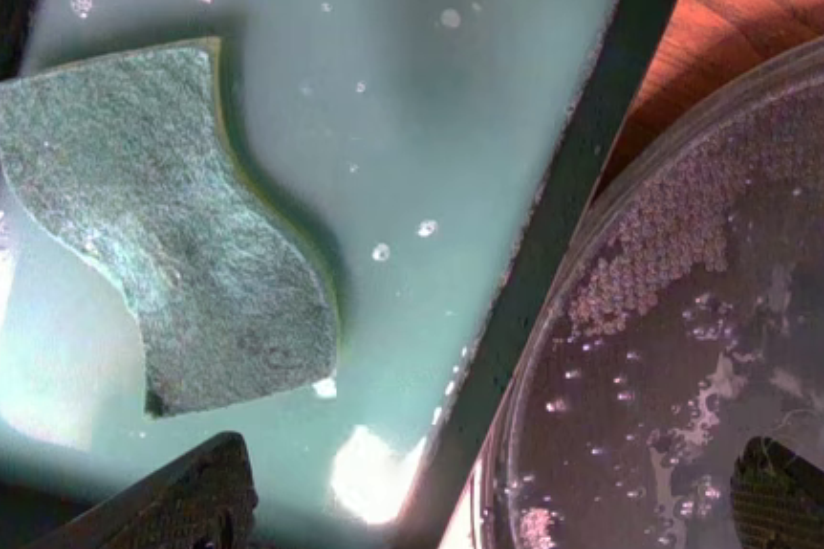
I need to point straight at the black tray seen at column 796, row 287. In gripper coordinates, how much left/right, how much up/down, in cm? right by 12.0 / down by 4.8
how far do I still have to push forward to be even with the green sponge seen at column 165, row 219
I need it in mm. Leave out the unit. 104
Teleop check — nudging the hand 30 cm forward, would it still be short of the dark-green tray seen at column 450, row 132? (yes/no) no
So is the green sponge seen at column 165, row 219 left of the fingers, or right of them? left
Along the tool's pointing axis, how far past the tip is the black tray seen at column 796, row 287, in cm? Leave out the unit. 14.2
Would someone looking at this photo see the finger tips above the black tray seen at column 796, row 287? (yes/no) no
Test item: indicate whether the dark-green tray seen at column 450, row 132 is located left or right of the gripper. left
